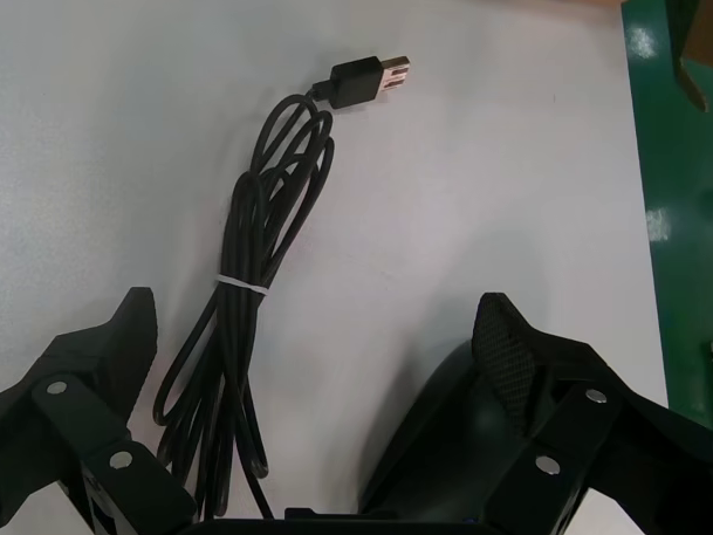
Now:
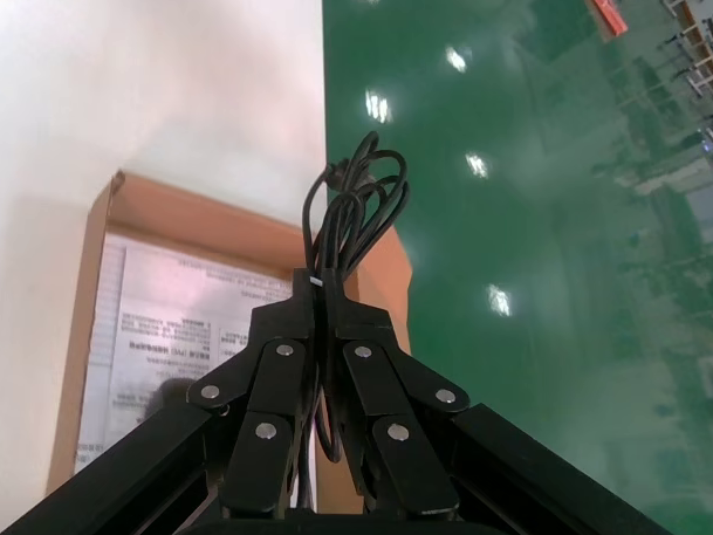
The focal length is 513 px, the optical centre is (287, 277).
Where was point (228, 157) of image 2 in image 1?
out of view
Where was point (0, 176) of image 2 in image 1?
out of view
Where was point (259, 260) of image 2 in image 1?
out of view
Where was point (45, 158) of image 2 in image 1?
out of view
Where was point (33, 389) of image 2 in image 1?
out of view
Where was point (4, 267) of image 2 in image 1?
out of view
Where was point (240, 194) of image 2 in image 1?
out of view
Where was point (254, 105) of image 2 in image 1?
out of view
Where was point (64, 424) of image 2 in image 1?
out of view
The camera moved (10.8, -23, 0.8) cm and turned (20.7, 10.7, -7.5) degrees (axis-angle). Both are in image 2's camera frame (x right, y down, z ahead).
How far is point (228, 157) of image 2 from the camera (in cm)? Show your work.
In image 1: out of view, so can't triangulate
Depth by eye ≈ 39.3 cm
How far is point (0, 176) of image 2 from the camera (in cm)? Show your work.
In image 1: out of view, so can't triangulate
Depth by eye ≈ 29.9 cm
